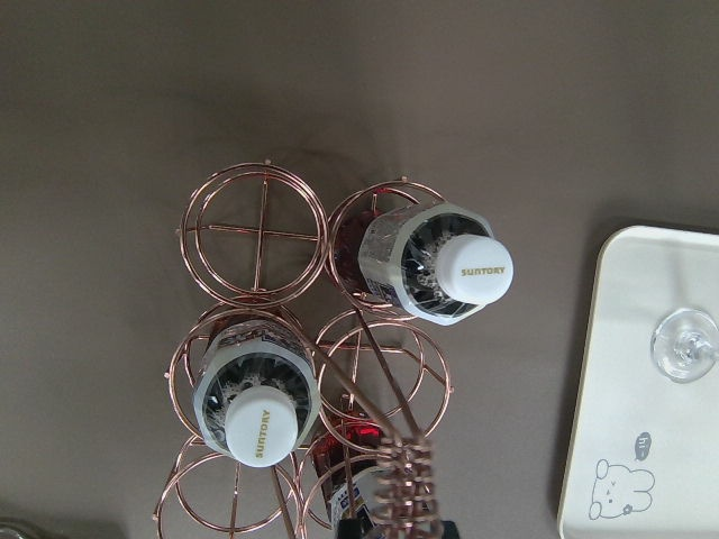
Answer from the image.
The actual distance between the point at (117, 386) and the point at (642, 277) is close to 46 cm.
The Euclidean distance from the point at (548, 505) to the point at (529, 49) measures 41 cm.
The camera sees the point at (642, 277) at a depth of 47 cm.
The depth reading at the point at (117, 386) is 42 cm.
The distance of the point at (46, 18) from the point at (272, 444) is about 36 cm.
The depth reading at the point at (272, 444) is 25 cm.
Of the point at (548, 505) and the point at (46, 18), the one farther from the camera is the point at (548, 505).
